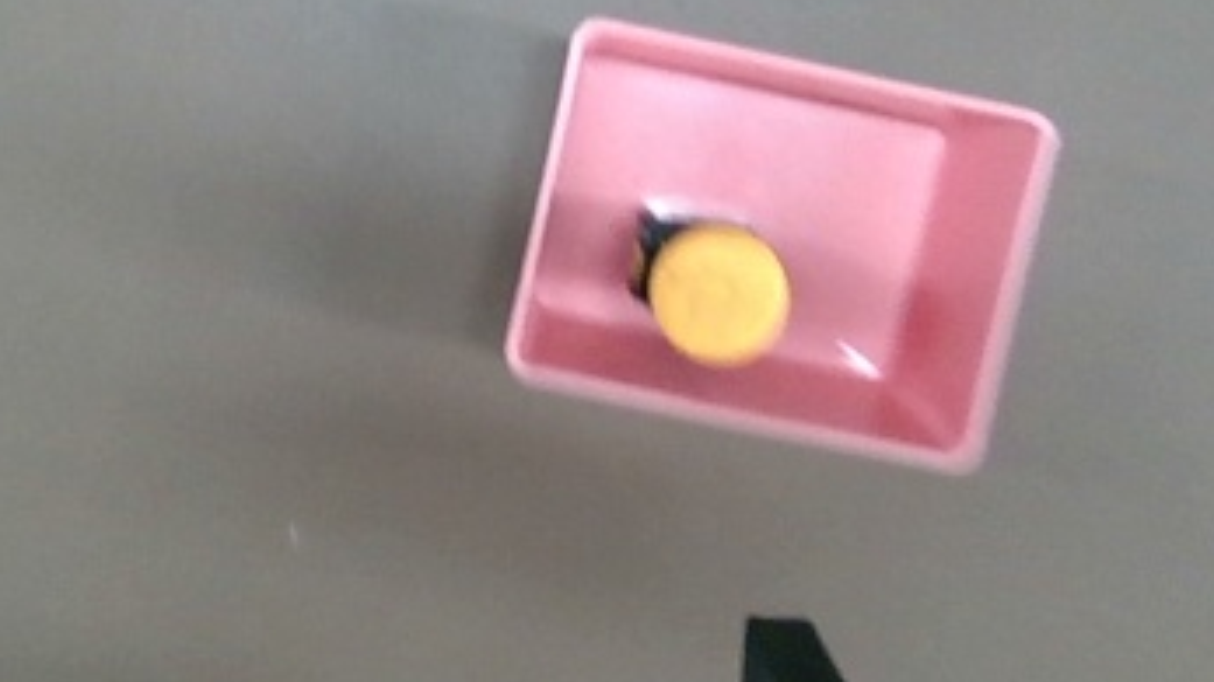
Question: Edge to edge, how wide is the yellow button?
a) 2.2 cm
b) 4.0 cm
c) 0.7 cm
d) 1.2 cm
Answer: b)

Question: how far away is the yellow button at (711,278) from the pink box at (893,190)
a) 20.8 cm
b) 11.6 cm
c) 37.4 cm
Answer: b)

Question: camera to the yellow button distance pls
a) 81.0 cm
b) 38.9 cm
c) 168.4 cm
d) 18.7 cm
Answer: b)

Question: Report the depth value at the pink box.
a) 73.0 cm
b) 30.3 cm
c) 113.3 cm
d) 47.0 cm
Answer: d)

